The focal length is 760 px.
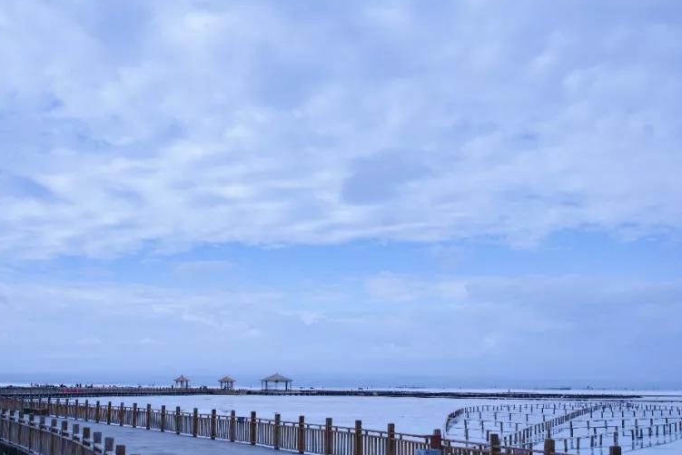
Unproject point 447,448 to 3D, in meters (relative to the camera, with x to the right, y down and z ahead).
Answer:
(2.79, 5.83, 20.06)

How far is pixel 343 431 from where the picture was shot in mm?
24910

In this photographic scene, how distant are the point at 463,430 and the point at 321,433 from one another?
50348 millimetres

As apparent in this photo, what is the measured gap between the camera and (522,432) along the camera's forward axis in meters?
63.8

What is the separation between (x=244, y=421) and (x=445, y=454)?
45.1 feet

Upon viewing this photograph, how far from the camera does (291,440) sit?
2783 cm

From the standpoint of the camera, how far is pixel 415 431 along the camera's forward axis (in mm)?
63466

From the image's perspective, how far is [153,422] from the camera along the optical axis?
39590 mm

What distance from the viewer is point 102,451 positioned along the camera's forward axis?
17721mm

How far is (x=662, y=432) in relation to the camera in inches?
2949

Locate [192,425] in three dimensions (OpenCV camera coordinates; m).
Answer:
(-6.92, 9.28, 34.94)

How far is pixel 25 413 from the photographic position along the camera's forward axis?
50.5 meters

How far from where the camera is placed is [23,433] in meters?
30.5

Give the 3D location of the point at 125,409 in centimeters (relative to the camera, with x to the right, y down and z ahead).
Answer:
(-1231, 1042, 4255)
